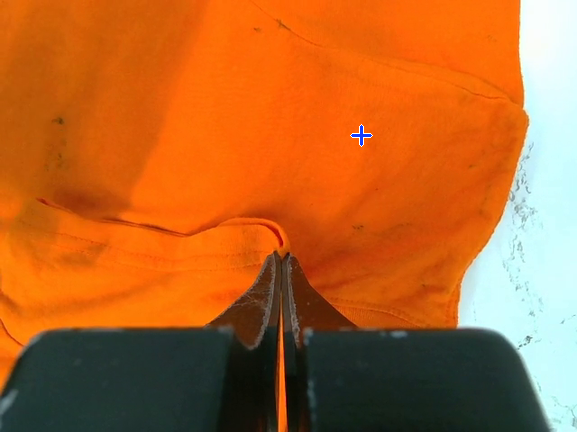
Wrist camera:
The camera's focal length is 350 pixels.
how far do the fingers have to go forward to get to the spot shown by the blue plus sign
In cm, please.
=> 5.4
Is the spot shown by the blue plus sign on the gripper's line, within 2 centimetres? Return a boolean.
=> false
